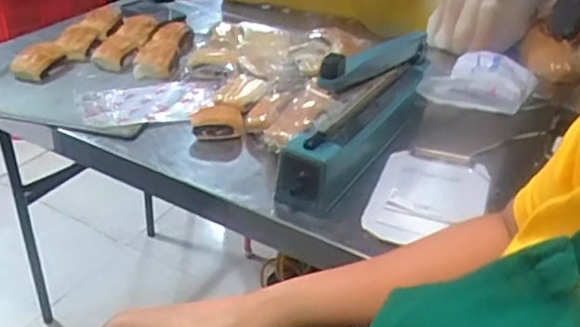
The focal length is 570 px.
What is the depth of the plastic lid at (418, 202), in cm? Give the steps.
Edge pixels: (370, 197), (488, 197)
True span ≈ 16.9 cm
Apparent span = 488 - 370 = 118 px
Distance = focal length * true span / apparent span = 570 * 16.9 / 118 = 81.6 cm
